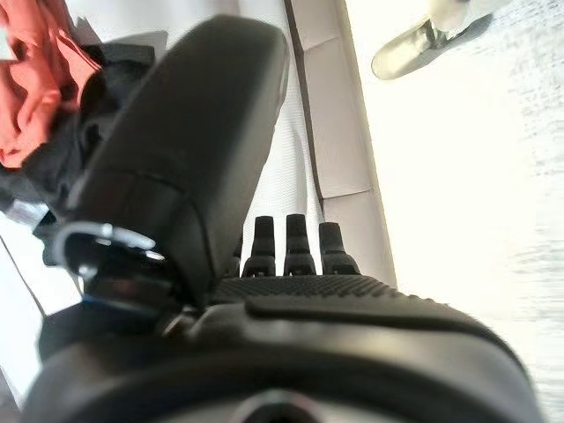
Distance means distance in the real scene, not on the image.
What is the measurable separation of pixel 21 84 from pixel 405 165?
608 mm

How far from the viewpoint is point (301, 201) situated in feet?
1.48

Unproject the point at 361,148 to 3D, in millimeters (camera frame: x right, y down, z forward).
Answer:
(186, -112, 492)

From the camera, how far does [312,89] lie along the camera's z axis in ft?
1.47

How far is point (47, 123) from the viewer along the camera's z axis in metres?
0.32

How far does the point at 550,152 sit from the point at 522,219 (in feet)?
0.38

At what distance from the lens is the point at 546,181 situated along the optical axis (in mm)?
424

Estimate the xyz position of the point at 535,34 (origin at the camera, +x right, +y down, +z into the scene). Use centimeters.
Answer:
(40.7, -25.9, 38.2)

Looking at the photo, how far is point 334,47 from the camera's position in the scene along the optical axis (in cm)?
43.1

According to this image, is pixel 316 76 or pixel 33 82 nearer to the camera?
pixel 33 82

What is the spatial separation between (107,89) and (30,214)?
8.23 inches

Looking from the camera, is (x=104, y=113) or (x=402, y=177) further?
(x=402, y=177)

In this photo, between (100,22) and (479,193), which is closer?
(100,22)

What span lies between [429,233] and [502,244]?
11.6 centimetres

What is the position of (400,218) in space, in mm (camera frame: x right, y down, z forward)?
(296, 21, 565)

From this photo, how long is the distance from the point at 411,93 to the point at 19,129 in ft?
1.98

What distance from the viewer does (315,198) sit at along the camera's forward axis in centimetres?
49.2

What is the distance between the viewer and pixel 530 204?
444 mm

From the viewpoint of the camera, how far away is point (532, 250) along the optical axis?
0.46m

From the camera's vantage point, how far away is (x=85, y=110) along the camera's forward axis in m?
0.32

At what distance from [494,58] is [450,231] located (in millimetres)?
302
